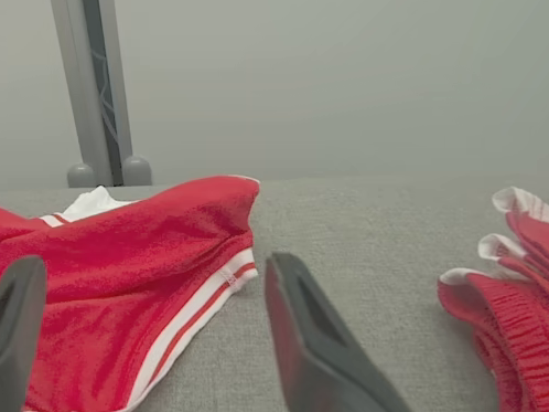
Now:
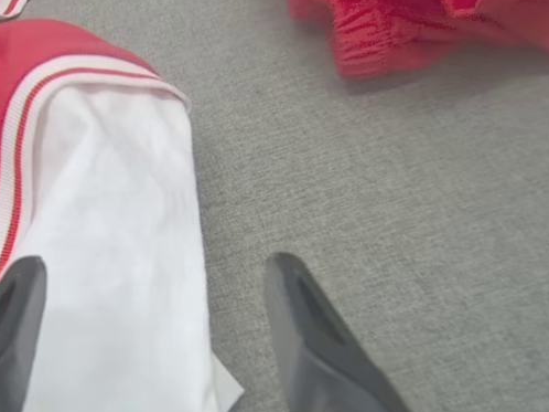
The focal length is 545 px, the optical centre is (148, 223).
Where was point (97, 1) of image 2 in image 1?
hidden
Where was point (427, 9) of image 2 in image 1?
out of view
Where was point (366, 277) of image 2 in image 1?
out of view
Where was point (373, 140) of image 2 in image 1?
out of view
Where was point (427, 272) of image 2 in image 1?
out of view
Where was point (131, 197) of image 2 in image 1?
out of view
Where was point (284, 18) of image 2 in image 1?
out of view
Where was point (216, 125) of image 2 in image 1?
out of view
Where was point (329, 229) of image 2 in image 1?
out of view
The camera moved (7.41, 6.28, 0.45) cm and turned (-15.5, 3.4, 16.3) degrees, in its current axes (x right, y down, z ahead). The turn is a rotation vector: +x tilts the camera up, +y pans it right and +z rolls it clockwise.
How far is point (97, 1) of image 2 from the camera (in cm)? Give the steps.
In image 1: hidden, so can't triangulate
Estimated depth ≈ 27.4 cm
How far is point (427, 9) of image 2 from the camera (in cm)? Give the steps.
In image 1: out of view, so can't triangulate
Estimated depth ≈ 17.0 cm
